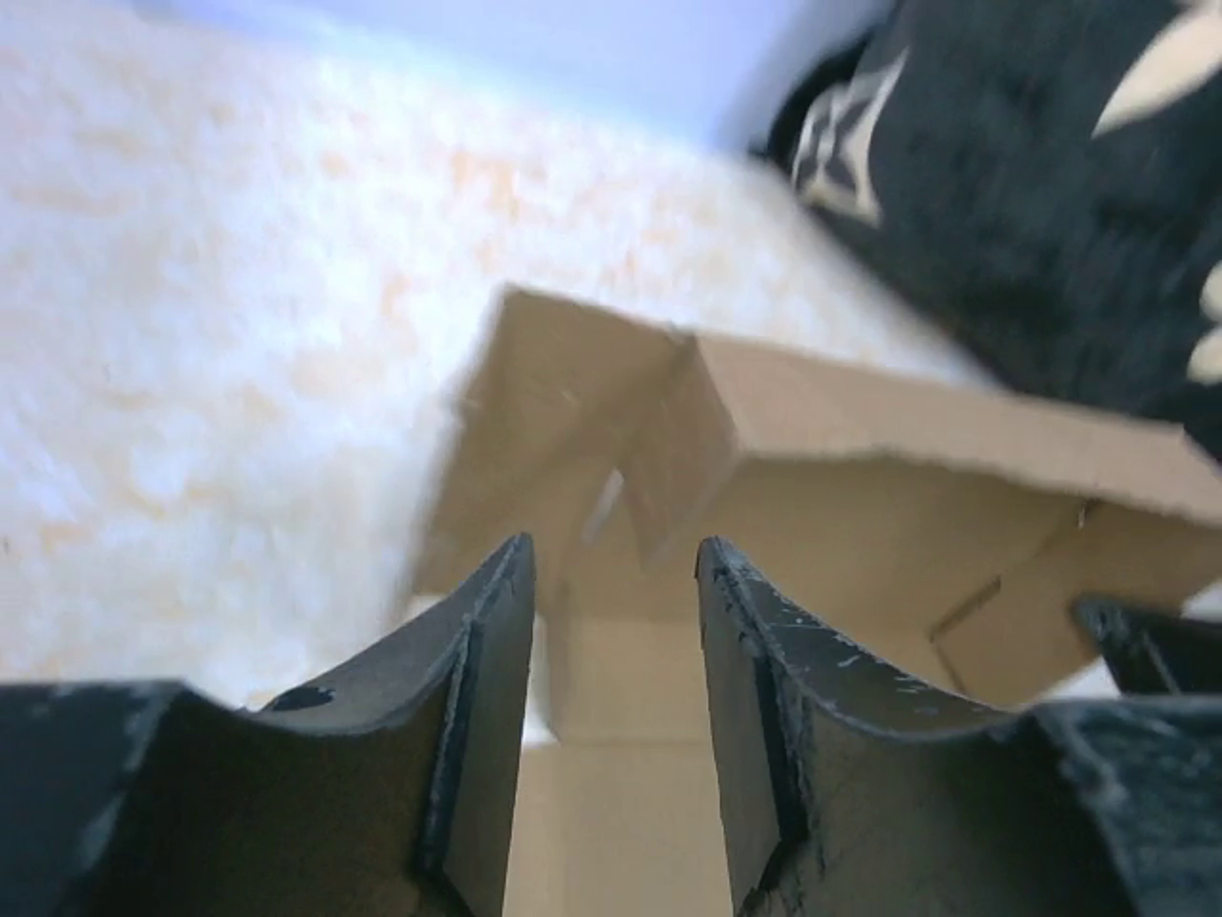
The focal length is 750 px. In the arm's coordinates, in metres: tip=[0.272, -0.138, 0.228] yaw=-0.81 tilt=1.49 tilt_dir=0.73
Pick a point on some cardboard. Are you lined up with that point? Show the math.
Cardboard: at (940, 520)
Where the gripper would land if lowered vertically: (450, 781)
Offset right in the picture ≈ 0.196 m
Offset up in the picture ≈ 0.107 m
Picture right, in the arm's axes = (cos(yaw), sin(yaw)) = (cos(-0.81), sin(-0.81)) = (0.689, -0.724)
Picture up, in the arm's axes = (-sin(yaw), cos(yaw)) = (0.724, 0.689)
Move = offset right × picture right + offset up × picture up = 0.196 × (0.689, -0.724) + 0.107 × (0.724, 0.689) = (0.213, -0.068) m
Goal = tip + move = (0.272, -0.138) + (0.213, -0.068) = (0.485, -0.206) m
Length of the move = √(0.213² + (-0.068)²) = 0.224 m
Lined up (within 0.02 m)? 0.224 ≥ 0.02, so no
